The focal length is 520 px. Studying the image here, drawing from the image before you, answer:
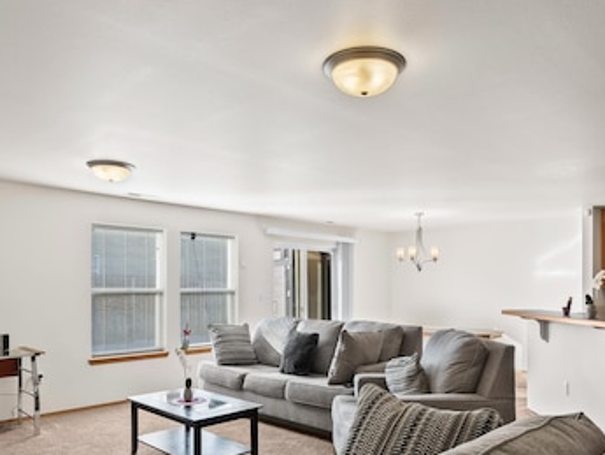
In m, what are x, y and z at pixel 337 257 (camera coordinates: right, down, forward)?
(0.60, 0.52, 8.64)

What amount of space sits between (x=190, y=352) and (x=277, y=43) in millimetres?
4746

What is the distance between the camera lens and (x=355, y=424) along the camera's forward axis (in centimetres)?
157

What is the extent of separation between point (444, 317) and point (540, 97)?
20.1 feet

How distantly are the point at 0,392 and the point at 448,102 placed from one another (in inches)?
180

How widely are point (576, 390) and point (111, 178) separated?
419 cm

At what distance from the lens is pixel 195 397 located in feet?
12.8

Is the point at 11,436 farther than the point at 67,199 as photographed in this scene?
No

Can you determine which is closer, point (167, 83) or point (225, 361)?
point (167, 83)

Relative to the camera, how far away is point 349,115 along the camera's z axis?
3.10 meters

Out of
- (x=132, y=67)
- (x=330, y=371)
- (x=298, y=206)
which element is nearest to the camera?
(x=132, y=67)

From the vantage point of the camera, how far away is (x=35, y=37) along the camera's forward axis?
7.27 feet

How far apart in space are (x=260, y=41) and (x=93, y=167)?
241 centimetres

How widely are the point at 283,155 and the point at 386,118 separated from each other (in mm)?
1062

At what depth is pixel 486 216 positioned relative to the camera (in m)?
7.30

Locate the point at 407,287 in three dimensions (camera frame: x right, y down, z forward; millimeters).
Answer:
(1862, 1071, 9013)

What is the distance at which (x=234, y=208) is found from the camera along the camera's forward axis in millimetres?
6557

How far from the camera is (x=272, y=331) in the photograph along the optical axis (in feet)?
17.8

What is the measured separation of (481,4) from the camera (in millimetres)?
1914

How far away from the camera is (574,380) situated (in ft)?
13.9

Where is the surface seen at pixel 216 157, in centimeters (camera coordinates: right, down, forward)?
(-64, -51, 404)

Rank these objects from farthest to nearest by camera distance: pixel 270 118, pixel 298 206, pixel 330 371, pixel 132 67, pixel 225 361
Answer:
1. pixel 298 206
2. pixel 225 361
3. pixel 330 371
4. pixel 270 118
5. pixel 132 67

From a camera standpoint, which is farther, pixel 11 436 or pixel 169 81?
pixel 11 436
